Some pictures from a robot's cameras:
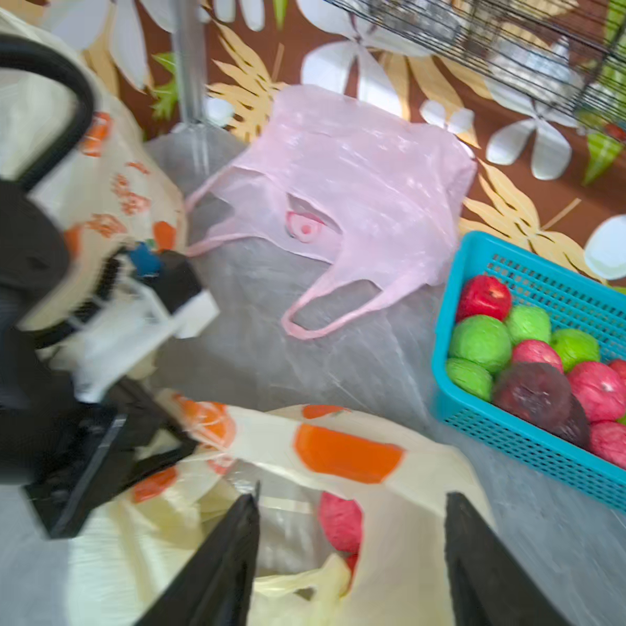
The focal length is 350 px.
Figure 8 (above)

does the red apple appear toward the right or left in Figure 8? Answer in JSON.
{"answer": "right"}
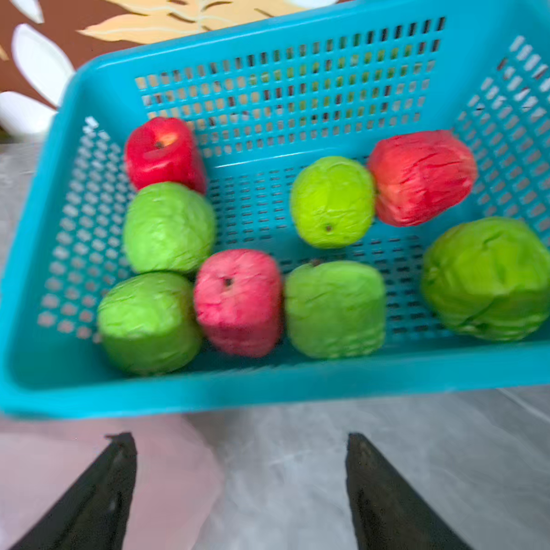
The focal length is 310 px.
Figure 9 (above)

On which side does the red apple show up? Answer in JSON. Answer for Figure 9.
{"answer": "left"}
